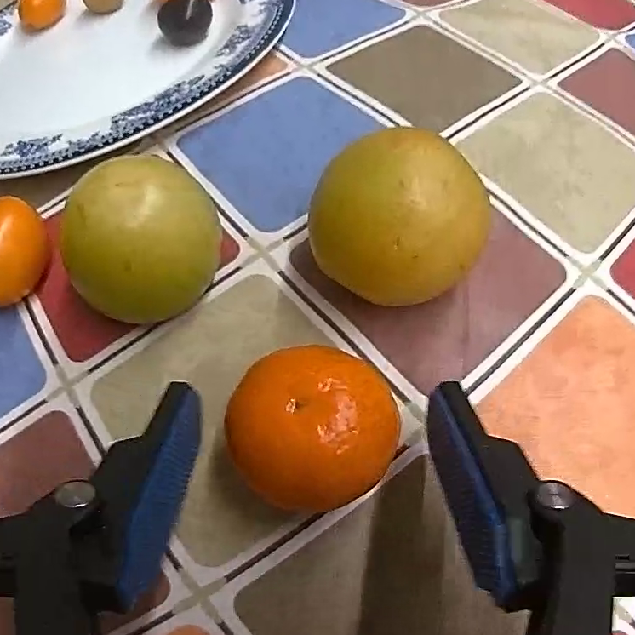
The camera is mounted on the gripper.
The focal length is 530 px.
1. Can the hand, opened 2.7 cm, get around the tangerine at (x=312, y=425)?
no
